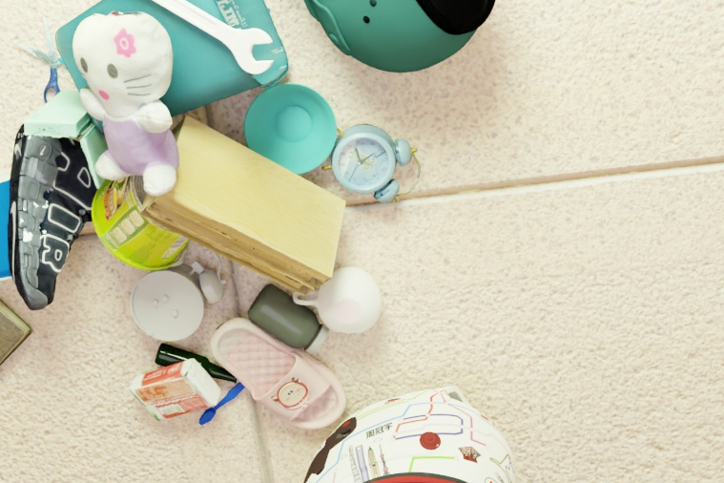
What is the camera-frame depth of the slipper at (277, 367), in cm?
124.7
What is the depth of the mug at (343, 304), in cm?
119.8
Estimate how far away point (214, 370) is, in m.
1.264
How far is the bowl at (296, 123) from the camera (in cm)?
116.1
